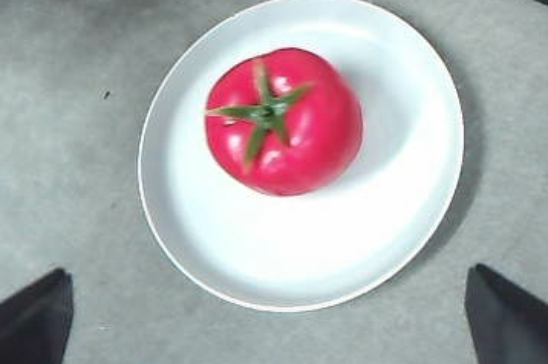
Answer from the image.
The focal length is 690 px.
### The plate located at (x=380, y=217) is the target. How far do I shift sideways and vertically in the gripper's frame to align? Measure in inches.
Move the gripper 2.3 inches right and 4.2 inches down.

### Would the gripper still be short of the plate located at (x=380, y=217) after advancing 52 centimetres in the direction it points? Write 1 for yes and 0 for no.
0

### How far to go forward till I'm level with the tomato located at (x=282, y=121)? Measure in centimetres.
Still 21.8 centimetres.

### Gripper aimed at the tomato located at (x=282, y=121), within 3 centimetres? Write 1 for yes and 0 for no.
0

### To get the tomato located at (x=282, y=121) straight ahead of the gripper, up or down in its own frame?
It's down.

